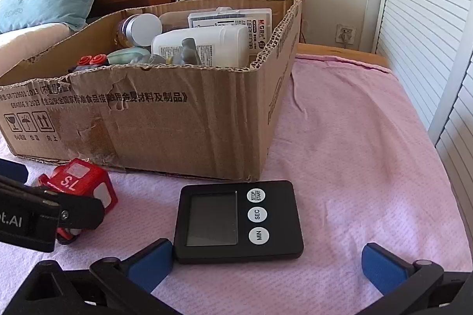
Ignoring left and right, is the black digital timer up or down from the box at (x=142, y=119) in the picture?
Down
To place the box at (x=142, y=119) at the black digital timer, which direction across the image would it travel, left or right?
Right
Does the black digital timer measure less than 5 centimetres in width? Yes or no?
No
